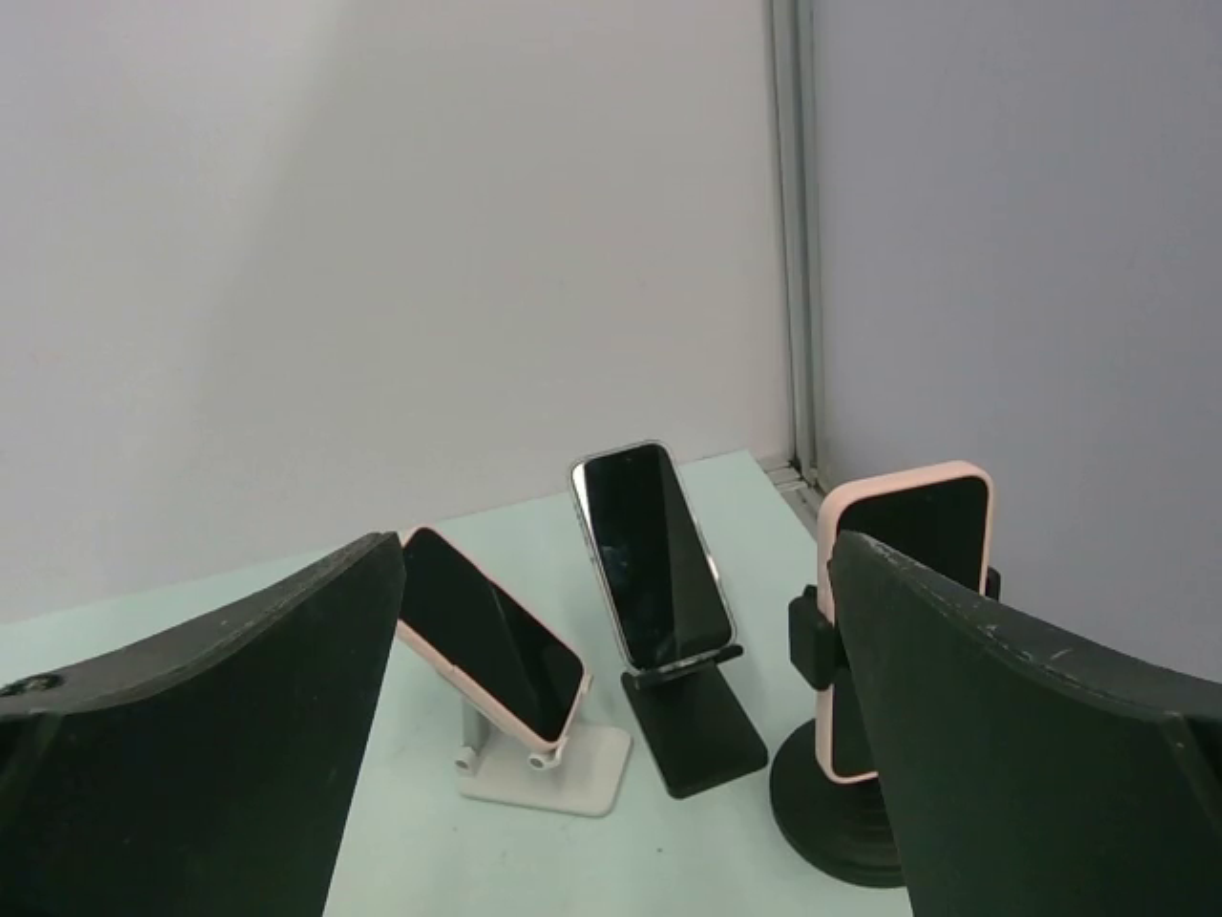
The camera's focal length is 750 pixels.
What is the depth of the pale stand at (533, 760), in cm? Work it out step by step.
Real span ≈ 10.9 cm
Edges: (460, 747), (622, 777)
Span in pixels = sqrt((622 - 460)^2 + (777 - 747)^2) = 165 px
Depth = focal length * real span / span in pixels = 750 * 10.9 / 165 = 49.5 cm
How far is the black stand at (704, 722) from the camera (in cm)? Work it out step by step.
Real span ≈ 7.0 cm
Edges: (645, 738), (745, 712)
Span in pixels = sqrt((745 - 645)^2 + (738 - 712)^2) = 103 px
Depth = focal length * real span / span in pixels = 750 * 7.0 / 103 = 51.0 cm
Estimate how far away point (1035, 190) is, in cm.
41.0
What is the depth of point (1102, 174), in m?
0.36
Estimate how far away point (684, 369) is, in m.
0.78
